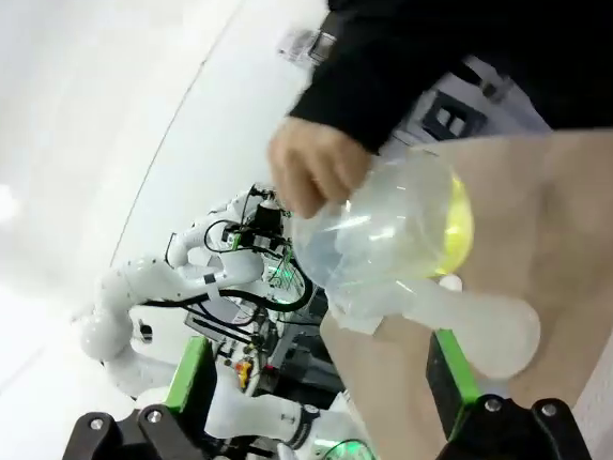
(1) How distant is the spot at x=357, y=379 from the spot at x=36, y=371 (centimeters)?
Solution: ~336.8 centimeters.
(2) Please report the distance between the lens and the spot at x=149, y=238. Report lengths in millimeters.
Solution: ~4467 millimeters.
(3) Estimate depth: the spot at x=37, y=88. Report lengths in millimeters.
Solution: ~3440 millimeters.
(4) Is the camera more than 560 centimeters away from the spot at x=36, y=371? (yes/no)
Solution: No.
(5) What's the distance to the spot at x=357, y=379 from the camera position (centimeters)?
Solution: ~75.8 centimeters.
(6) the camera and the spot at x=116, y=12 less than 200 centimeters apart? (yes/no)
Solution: No.
